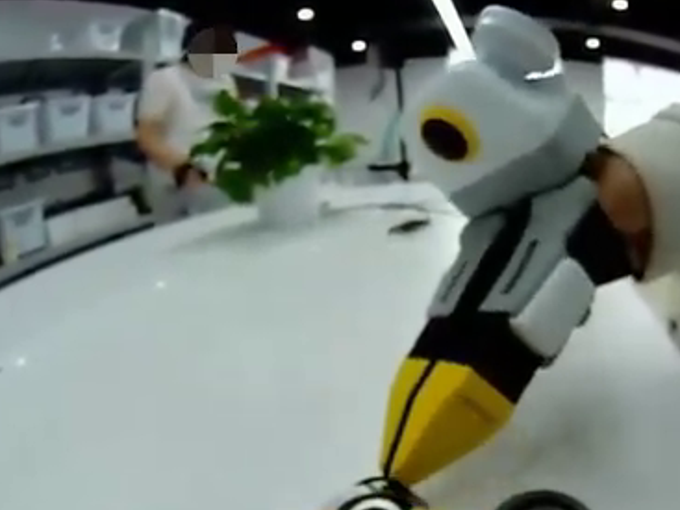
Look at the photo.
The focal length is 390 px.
depth of point (397,503)
Use cm.
Answer: 11.4 cm.
distance camera point (293,306)
Use cm.
Answer: 36.5 cm.
Point (332,114) is how far from point (630,329)? Use cm.
Answer: 71.3 cm.
I need to know which of point (88,73) and point (332,114) is farther from the camera.
Answer: Point (88,73).
i need the depth for point (402,453)
Use cm.
Answer: 11.8 cm.
Which lies at the greater depth: point (630,329) or point (356,39)?
Answer: Point (356,39).
